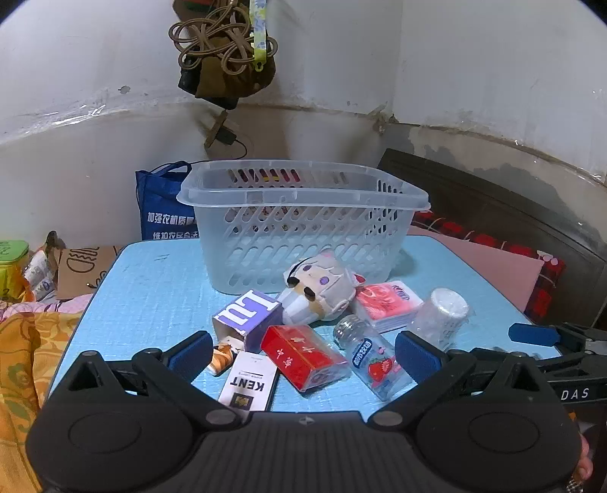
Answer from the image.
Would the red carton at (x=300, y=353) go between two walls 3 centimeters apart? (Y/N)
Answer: N
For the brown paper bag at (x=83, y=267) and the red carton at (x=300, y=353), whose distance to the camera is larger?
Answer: The brown paper bag
